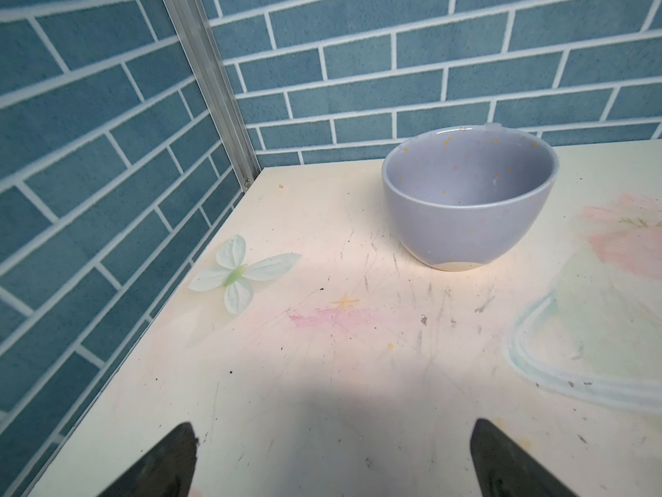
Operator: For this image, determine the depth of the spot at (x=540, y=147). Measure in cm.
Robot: 21.5 cm
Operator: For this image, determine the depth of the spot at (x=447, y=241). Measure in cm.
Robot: 19.6 cm
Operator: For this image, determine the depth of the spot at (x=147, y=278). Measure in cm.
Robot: 33.6 cm
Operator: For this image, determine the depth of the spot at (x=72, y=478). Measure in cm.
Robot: 17.1 cm
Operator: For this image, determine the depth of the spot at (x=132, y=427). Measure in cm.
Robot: 18.7 cm
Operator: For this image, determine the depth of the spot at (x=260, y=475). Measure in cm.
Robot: 15.4 cm
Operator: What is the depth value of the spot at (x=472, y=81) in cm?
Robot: 34.2 cm
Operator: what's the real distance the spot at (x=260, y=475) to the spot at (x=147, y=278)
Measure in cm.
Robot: 27.2 cm
